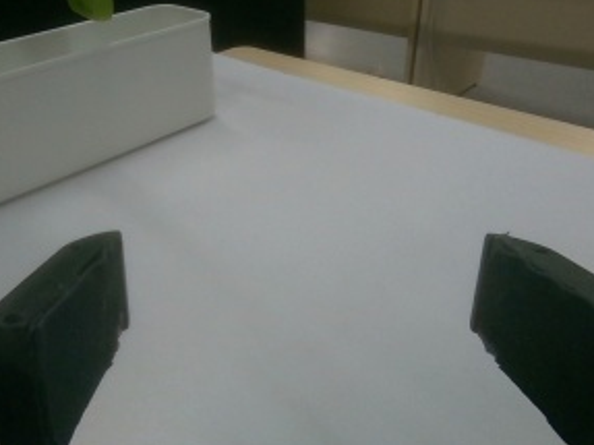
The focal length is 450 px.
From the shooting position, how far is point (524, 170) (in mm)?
352

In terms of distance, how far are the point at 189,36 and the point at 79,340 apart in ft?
1.19

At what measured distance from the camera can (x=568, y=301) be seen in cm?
7.8

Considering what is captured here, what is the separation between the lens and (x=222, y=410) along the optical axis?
0.20 meters

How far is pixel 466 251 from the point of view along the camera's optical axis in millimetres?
283

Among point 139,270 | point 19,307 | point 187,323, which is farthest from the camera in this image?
point 139,270

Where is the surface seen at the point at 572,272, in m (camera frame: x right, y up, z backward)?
(0.048, -0.009, -0.084)

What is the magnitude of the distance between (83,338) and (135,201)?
27.8cm

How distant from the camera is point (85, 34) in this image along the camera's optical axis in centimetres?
41.9

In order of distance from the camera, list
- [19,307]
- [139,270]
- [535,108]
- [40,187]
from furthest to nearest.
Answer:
[535,108] → [40,187] → [139,270] → [19,307]

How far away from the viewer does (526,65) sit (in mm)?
2344

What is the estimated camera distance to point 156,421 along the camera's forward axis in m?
0.20

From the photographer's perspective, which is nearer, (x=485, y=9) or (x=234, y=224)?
(x=234, y=224)

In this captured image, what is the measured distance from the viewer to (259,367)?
0.22 m

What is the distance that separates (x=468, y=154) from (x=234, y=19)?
0.79 m

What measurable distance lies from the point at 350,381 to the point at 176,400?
8.2cm

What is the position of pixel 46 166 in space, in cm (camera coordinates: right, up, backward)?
(-19.9, 4.4, -34.0)

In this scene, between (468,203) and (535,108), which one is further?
(535,108)

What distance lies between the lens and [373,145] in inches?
15.42

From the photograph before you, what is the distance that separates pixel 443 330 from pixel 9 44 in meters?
0.42

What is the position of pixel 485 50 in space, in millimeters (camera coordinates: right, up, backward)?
(667, 614, -1666)

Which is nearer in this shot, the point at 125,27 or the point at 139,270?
the point at 139,270

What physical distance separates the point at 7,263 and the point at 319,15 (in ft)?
6.72
